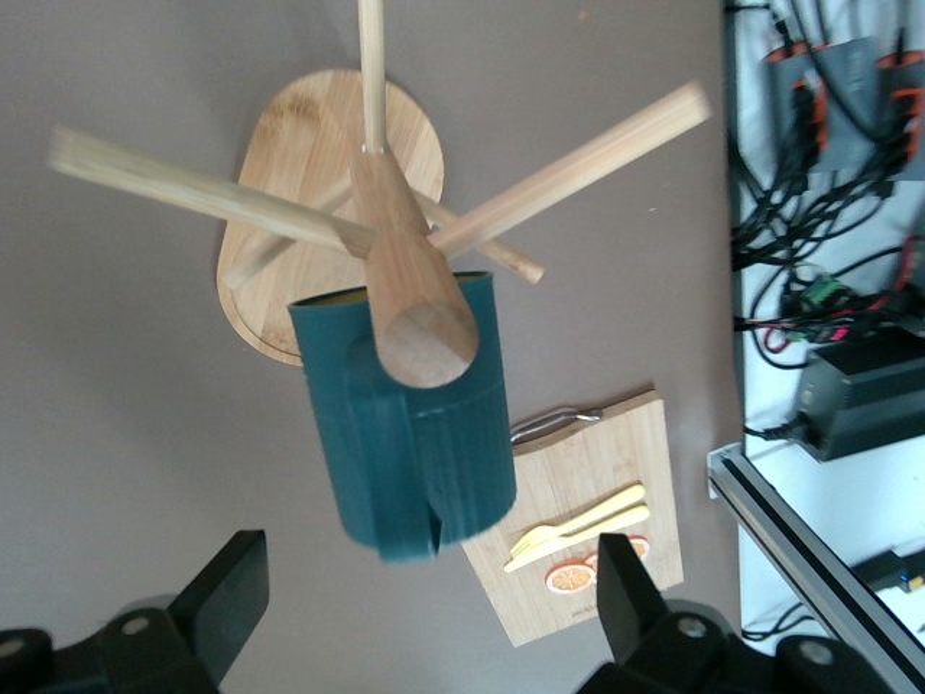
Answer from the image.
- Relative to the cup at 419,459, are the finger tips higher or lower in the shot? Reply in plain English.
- In the shot, the finger tips appear lower than the cup at 419,459.
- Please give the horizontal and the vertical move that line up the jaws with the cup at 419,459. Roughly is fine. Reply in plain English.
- Approximately 0 cm left and 3 cm up.
